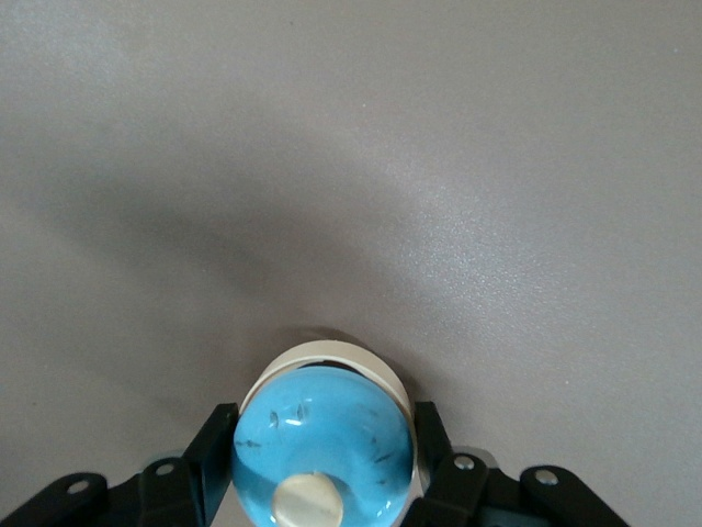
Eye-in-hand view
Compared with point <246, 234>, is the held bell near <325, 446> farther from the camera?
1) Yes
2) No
2
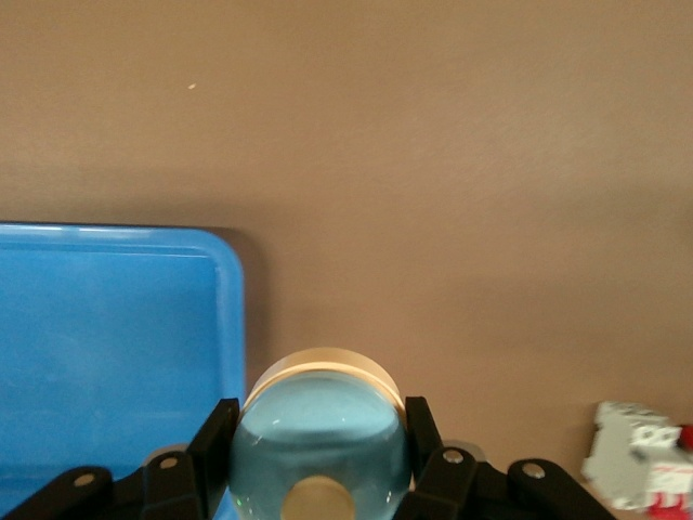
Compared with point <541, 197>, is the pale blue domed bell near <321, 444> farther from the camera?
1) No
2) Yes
1
